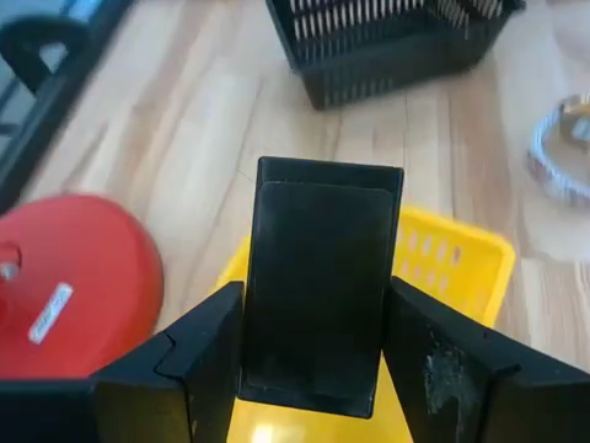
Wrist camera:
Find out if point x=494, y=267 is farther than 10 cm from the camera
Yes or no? yes
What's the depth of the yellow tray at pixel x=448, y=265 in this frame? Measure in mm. approximately 199 mm
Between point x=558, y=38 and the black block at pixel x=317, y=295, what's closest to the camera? the black block at pixel x=317, y=295
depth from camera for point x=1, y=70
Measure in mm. approximately 390 mm
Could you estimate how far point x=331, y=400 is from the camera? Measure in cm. approximately 9.5 cm
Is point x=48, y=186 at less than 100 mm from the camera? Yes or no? no
